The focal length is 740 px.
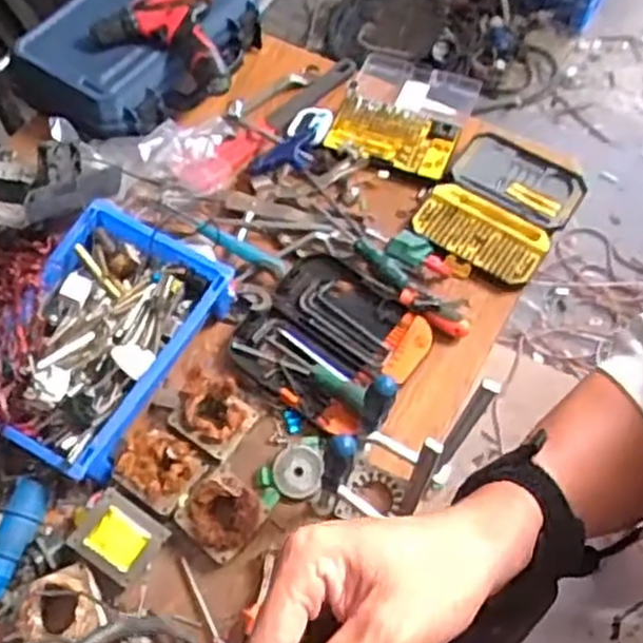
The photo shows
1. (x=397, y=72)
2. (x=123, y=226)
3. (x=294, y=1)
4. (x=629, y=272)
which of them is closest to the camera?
(x=123, y=226)

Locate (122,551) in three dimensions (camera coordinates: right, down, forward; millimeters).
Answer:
(-215, 249, 797)

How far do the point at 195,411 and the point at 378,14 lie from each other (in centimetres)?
226.9

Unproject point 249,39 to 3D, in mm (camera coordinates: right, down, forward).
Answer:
(-125, -490, 1292)

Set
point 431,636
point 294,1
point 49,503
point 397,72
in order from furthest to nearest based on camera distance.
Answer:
point 294,1 → point 397,72 → point 49,503 → point 431,636

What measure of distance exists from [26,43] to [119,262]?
447 millimetres

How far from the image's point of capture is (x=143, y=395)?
0.888 m

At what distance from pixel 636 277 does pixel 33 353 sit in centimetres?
168.0

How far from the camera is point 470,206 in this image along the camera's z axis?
1.125 meters

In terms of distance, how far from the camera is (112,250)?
0.993m

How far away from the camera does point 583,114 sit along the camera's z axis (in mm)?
2609

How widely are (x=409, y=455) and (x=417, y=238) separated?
1.076 ft

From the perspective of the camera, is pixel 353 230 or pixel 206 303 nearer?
pixel 206 303

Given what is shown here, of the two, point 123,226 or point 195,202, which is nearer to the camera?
point 123,226

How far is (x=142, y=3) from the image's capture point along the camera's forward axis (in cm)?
114.4

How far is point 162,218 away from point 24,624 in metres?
0.563

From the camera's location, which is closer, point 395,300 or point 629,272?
point 395,300

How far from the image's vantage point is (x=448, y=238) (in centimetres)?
108.6

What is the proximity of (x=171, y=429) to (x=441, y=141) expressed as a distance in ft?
2.044

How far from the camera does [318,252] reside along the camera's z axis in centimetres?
107.6

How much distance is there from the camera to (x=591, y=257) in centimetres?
210.4

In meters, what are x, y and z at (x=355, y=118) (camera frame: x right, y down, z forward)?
(0.056, -0.330, 1.211)

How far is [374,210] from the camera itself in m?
1.130
